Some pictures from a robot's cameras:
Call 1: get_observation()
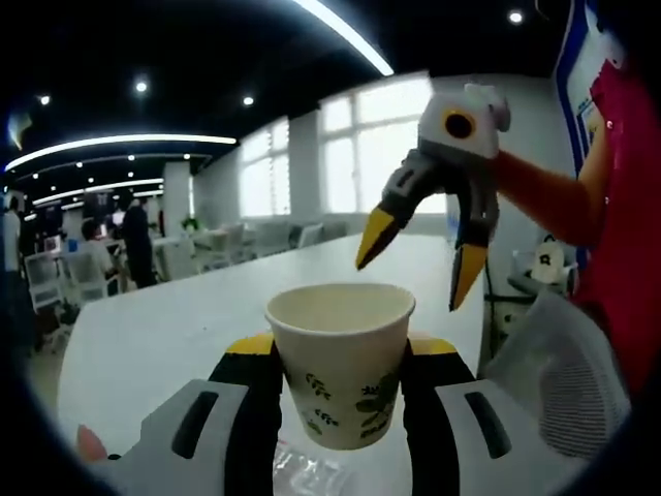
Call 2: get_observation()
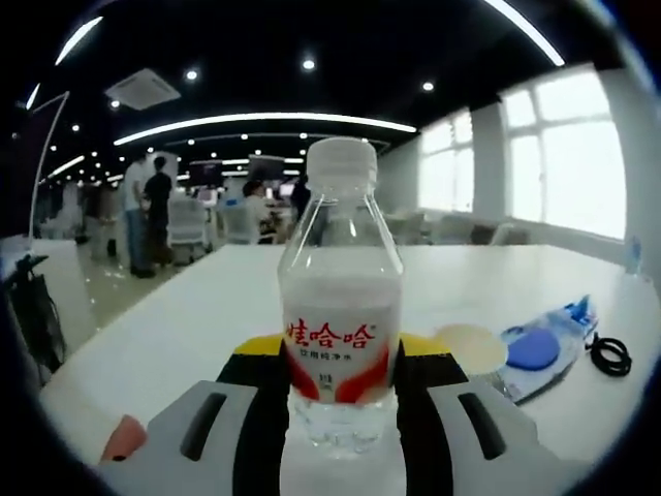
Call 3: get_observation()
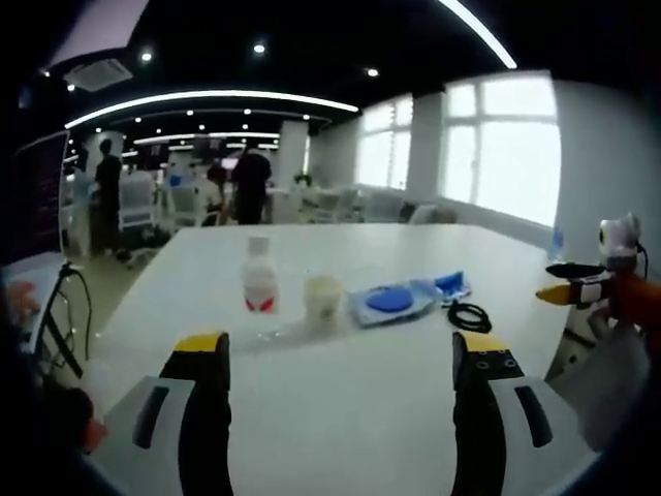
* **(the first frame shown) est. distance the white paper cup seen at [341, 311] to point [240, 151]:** 5.0 m
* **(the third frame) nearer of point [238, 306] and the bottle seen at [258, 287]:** the bottle seen at [258, 287]
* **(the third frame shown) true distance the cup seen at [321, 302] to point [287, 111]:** 5.5 m
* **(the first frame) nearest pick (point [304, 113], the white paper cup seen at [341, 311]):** the white paper cup seen at [341, 311]
